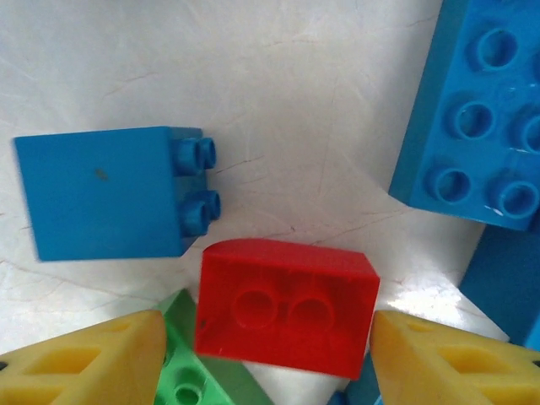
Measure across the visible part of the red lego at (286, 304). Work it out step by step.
Real size ~ 4.6 cm
Edge pixels: (200, 290), (371, 318)
Size in pixels = sqrt((371 - 200)**2 + (318 - 290)**2) = 173 px
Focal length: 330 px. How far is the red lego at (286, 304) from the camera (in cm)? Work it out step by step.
Depth = focal length * real size / size in pixels = 330 * 4.6 / 173 = 8.8 cm
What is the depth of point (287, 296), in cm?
8.7
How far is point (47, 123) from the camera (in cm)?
10.9
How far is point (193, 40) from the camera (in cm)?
10.0
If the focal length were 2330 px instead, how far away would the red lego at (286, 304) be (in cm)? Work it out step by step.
Depth = focal length * real size / size in pixels = 2330 * 4.6 / 173 = 62.0 cm
